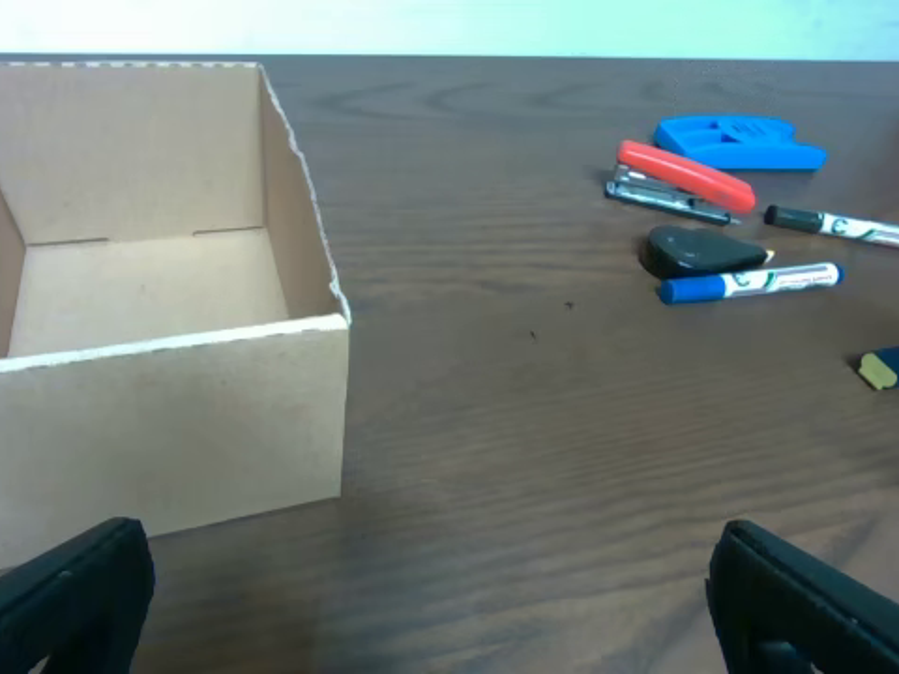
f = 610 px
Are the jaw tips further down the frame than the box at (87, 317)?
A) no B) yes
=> B) yes
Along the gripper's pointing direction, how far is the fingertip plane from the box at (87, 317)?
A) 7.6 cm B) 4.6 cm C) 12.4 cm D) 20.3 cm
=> D) 20.3 cm
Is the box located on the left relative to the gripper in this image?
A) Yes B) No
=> A) Yes
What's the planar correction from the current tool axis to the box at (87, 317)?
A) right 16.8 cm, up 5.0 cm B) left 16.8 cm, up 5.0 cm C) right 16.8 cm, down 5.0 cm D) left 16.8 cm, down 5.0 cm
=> D) left 16.8 cm, down 5.0 cm
